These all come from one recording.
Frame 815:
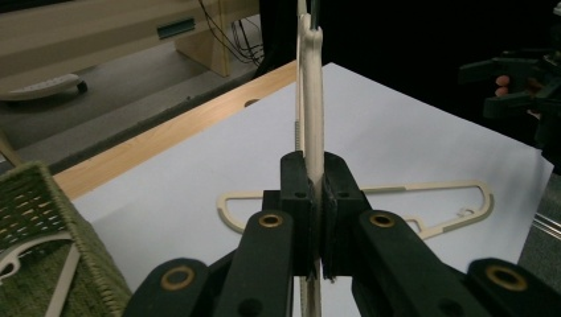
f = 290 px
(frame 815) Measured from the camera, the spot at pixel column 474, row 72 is 38.8 cm away.
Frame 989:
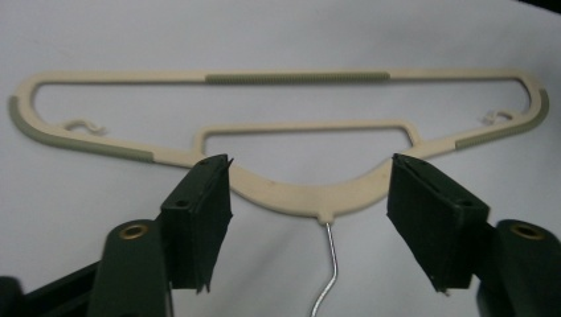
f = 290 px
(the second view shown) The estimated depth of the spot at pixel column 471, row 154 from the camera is 19.9 cm.
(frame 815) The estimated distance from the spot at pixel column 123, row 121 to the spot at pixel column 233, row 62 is 81.3 cm.
